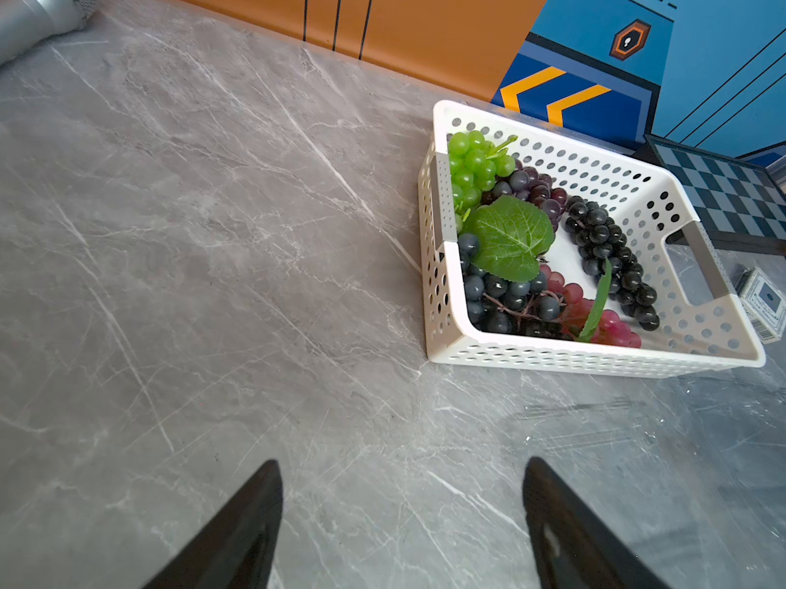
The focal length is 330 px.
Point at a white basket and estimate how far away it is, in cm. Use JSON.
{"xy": [706, 336], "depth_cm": 31.7}
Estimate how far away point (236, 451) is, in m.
0.207
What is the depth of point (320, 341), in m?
0.252
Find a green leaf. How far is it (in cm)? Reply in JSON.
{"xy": [512, 229], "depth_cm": 27.1}
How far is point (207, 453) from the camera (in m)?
0.202
